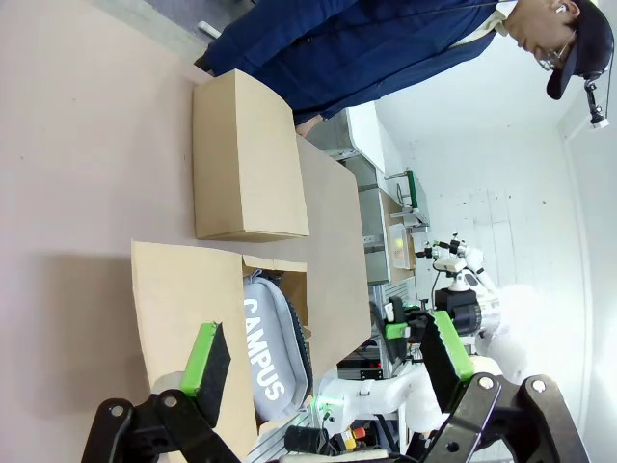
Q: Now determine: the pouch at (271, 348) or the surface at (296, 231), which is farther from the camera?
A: the surface at (296, 231)
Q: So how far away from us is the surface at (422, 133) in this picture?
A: 360.3cm
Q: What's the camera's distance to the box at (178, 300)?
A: 30.3cm
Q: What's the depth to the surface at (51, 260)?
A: 28.1cm
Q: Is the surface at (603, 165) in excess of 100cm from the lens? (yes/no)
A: yes
